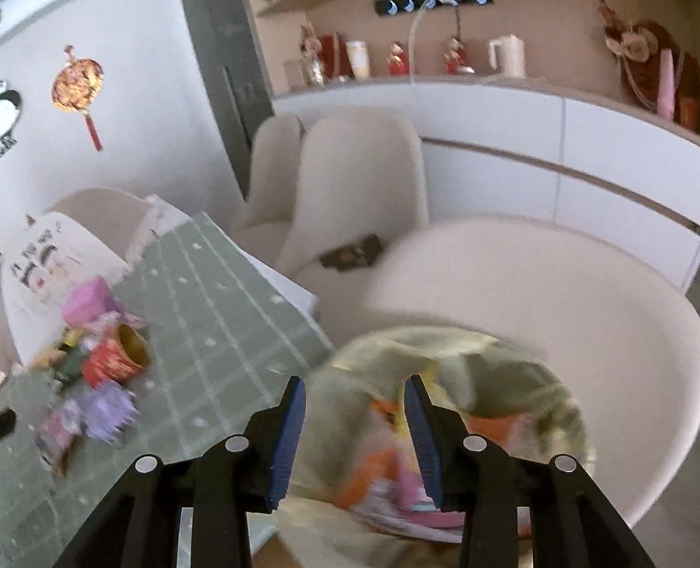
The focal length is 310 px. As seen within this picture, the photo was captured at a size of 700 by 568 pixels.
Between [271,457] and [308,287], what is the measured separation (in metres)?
0.889

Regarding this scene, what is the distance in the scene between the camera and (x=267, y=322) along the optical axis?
13.98 inches

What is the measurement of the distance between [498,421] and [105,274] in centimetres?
74.3

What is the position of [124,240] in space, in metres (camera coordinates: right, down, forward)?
(-0.565, -0.120, 0.630)

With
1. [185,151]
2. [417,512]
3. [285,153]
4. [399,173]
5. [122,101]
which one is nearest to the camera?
[417,512]

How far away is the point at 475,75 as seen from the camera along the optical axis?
0.686 m

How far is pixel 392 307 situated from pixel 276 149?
102.5 centimetres

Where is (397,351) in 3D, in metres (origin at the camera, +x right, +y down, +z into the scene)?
(0.040, 0.057, 0.256)

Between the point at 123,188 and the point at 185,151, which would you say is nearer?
the point at 123,188

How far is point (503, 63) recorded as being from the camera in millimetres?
657

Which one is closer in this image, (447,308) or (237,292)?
(447,308)

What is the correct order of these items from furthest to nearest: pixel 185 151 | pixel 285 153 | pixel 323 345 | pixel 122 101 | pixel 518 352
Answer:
1. pixel 185 151
2. pixel 122 101
3. pixel 285 153
4. pixel 323 345
5. pixel 518 352

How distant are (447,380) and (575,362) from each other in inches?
4.47

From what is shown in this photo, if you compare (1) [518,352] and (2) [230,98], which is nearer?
(1) [518,352]

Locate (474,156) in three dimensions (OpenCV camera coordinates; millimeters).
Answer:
(343, -361, 774)

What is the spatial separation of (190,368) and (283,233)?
98.0 cm

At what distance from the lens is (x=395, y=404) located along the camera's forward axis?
0.780ft

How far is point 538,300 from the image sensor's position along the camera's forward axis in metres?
0.222

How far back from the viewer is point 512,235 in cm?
23.0

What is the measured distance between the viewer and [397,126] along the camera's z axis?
29.51 inches

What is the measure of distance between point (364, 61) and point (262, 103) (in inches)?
23.21

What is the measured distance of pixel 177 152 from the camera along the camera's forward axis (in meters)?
1.793

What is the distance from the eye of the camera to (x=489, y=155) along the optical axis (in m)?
0.737
